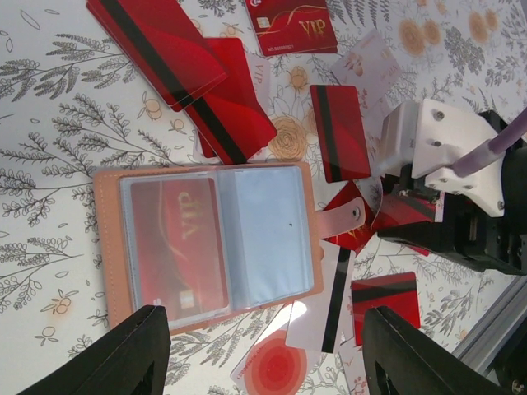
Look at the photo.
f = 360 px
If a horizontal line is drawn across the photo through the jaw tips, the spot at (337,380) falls below it.
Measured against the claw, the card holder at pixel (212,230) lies left.
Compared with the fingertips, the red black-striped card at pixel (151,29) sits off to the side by 7.7 cm left.
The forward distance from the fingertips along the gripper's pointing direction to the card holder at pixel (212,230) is 13.0 cm.
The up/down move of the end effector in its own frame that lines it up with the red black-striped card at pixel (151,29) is 7.3 cm up.
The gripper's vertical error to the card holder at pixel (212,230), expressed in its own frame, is 4.8 cm down.
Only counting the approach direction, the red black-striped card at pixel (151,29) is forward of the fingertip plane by 18.8 cm.
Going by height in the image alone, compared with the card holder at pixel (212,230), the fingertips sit lower.
